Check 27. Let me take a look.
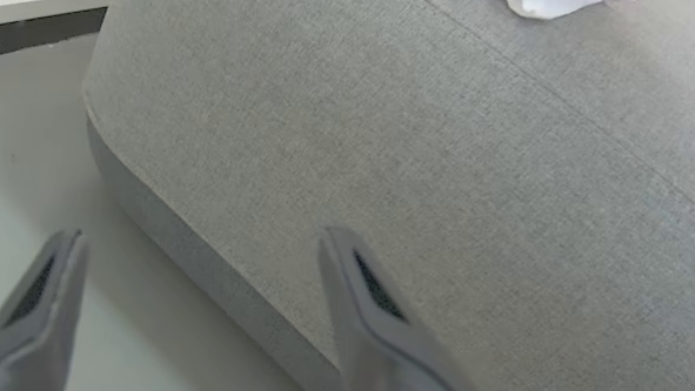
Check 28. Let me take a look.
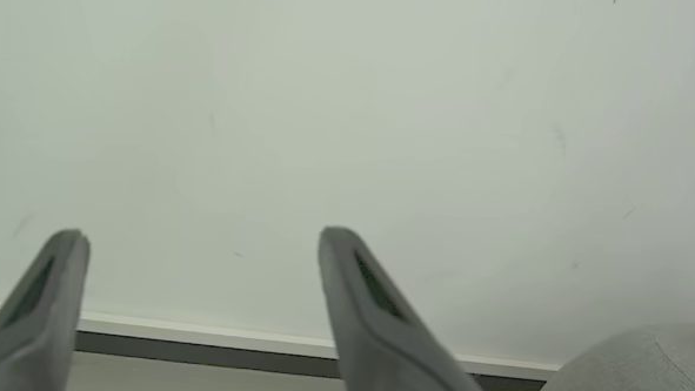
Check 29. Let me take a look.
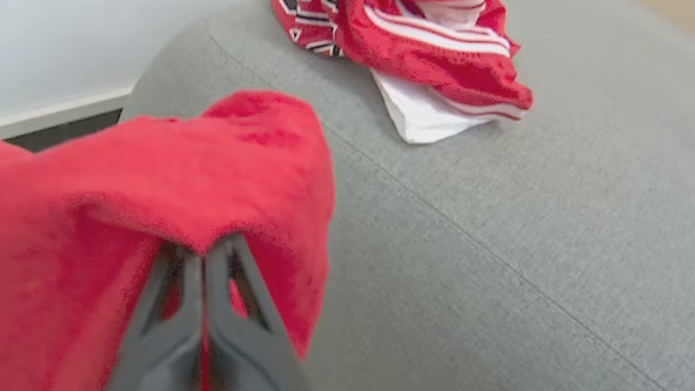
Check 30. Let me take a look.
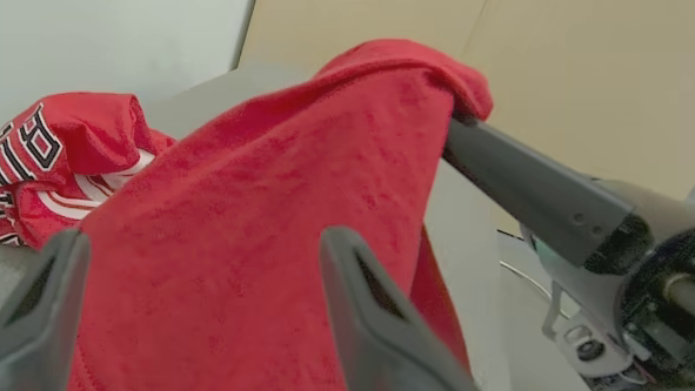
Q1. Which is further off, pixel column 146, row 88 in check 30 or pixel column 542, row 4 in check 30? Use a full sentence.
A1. Of pixel column 146, row 88 in check 30 and pixel column 542, row 4 in check 30, the more distant from the viewpoint is pixel column 542, row 4 in check 30.

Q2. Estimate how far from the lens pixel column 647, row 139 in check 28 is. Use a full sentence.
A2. Seen from the camera, pixel column 647, row 139 in check 28 lies at a depth of 83.1 centimetres.

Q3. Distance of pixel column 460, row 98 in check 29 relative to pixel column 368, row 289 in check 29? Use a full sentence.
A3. The 3D distance between pixel column 368, row 289 in check 29 and pixel column 460, row 98 in check 29 comes to 15.3 centimetres.

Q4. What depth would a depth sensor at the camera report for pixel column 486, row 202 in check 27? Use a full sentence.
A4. The z-distance from the camera to pixel column 486, row 202 in check 27 is 33.9 centimetres.

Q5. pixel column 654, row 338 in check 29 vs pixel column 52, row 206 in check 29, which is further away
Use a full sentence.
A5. Comparing pixel column 654, row 338 in check 29 with pixel column 52, row 206 in check 29, the object at greater depth is pixel column 654, row 338 in check 29.

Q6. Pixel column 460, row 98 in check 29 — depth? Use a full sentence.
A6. The camera sees pixel column 460, row 98 in check 29 at a depth of 44.5 centimetres.

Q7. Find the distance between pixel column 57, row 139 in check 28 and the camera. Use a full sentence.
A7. The depth of pixel column 57, row 139 in check 28 is 59.3 centimetres.

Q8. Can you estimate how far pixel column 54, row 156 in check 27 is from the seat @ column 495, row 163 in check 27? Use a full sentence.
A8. The straight-line distance between the seat @ column 495, row 163 in check 27 and pixel column 54, row 156 in check 27 is 41.3 centimetres.

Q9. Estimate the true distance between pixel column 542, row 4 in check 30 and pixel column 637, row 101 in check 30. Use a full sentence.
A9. The distance separating pixel column 542, row 4 in check 30 and pixel column 637, row 101 in check 30 is roughly 34.7 centimetres.

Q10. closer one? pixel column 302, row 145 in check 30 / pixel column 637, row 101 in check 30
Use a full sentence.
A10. Comparing how far pixel column 302, row 145 in check 30 and pixel column 637, row 101 in check 30 are from the camera, the nearer is pixel column 302, row 145 in check 30.

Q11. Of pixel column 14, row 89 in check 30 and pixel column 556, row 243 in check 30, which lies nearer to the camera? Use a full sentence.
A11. Out of pixel column 14, row 89 in check 30 and pixel column 556, row 243 in check 30, closest to the camera is pixel column 556, row 243 in check 30.

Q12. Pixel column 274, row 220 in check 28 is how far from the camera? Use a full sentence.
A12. The z-distance from the camera to pixel column 274, row 220 in check 28 is 73.0 centimetres.

